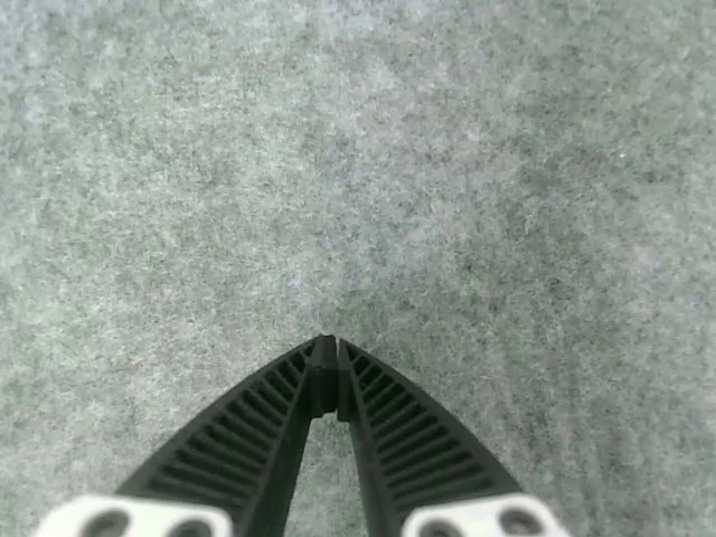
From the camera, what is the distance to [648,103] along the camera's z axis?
0.136 metres

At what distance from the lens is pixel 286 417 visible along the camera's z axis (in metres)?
0.098

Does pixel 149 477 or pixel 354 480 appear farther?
pixel 354 480

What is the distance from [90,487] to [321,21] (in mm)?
140

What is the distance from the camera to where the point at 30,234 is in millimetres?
141

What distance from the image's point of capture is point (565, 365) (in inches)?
5.09

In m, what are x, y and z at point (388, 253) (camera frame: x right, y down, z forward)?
(0.005, -0.004, 0.134)

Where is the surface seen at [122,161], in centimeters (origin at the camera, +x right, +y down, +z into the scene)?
(-6.9, -3.0, 14.2)

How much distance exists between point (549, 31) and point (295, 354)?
0.111m

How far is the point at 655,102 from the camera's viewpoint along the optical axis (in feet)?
0.447

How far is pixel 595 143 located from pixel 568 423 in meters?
0.074

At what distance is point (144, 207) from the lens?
0.461ft

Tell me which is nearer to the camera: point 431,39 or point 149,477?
point 149,477

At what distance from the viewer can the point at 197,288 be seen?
0.448 feet

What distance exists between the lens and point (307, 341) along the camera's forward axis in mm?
123

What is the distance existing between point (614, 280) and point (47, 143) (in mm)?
160

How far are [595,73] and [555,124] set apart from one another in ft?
0.060

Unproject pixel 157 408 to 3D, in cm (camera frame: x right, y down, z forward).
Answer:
(-5.6, 3.7, 13.3)

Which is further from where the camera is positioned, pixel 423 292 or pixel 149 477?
pixel 423 292

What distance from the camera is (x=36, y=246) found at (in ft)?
0.461

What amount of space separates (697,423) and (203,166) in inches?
5.73
